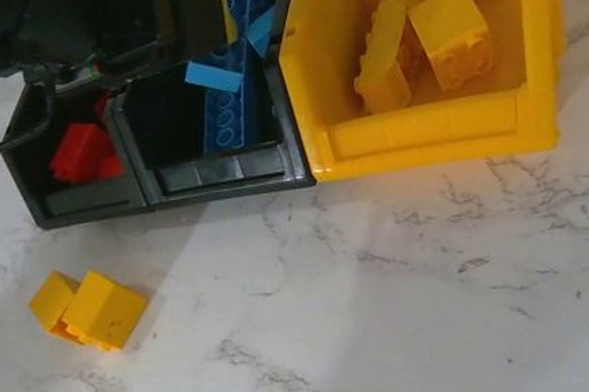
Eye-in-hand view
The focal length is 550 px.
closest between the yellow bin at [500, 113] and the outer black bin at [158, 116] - the yellow bin
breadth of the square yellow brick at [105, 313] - 43 mm
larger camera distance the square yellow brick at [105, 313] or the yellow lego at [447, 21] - the square yellow brick
